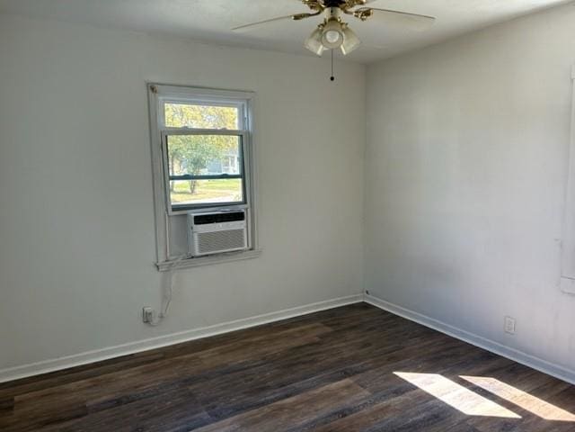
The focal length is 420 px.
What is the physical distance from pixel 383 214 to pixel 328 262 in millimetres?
730

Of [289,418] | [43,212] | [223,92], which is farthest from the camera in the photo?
[223,92]

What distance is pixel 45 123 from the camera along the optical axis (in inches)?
116

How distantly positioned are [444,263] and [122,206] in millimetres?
2686

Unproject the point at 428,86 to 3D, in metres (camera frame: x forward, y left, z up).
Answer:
(3.67, -1.22, 1.12)

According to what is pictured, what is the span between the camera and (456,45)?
11.1ft

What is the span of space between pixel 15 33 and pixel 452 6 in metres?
2.85

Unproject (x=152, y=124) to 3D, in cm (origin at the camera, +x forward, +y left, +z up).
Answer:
(329, 105, 71)

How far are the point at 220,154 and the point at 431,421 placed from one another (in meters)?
2.51

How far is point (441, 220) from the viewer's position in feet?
12.0

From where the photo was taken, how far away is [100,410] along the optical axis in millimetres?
2568

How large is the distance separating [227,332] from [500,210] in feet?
8.00

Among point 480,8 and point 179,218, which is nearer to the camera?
point 480,8

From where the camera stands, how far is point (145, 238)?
3.36 m

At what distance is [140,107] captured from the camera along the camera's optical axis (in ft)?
10.6

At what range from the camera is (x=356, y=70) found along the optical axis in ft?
13.9

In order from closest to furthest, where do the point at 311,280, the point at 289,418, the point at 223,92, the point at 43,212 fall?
the point at 289,418 < the point at 43,212 < the point at 223,92 < the point at 311,280

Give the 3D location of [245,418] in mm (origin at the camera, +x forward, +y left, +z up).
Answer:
(2461, 242, -1176)

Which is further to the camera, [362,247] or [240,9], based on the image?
[362,247]

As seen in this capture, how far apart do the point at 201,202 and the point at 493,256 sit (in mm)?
2370

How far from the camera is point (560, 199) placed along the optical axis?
2.80m

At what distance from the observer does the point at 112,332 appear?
3.30m

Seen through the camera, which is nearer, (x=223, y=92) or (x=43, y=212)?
(x=43, y=212)
